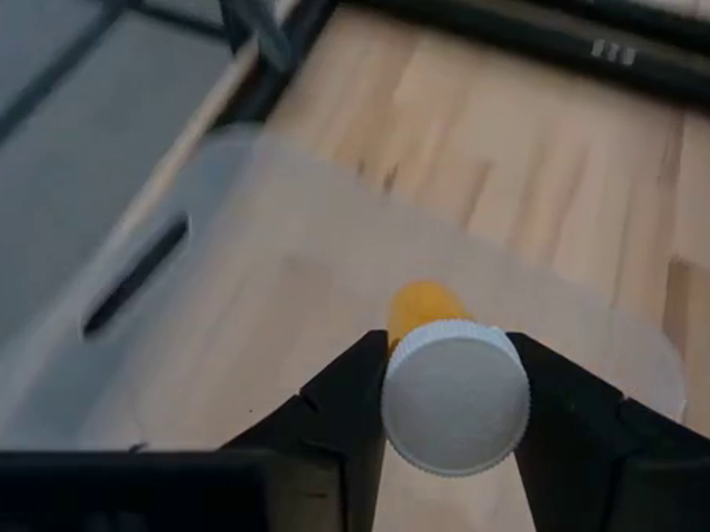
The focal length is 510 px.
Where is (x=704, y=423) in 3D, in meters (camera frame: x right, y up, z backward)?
(0.173, -0.078, -0.231)

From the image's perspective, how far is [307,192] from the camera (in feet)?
0.963

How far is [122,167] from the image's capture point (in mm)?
1310

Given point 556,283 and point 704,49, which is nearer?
point 556,283

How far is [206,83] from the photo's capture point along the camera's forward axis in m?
1.441

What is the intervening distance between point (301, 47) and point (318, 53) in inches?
0.91

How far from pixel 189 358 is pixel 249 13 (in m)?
0.210

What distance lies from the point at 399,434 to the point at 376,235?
0.201m

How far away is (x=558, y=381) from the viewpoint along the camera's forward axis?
0.077 m

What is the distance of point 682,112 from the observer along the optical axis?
1.071 ft

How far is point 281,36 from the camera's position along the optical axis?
307 mm

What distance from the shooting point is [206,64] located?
58.01 inches

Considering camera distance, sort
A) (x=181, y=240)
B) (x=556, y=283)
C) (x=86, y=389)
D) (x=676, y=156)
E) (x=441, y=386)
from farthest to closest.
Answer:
(x=676, y=156), (x=556, y=283), (x=86, y=389), (x=181, y=240), (x=441, y=386)

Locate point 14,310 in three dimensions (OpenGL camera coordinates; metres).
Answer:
(-0.720, -0.095, -1.138)

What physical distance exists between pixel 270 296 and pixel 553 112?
22.0cm

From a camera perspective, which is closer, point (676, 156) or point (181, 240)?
point (181, 240)

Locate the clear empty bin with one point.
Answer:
(295, 285)

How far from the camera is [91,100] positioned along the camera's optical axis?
1414 millimetres
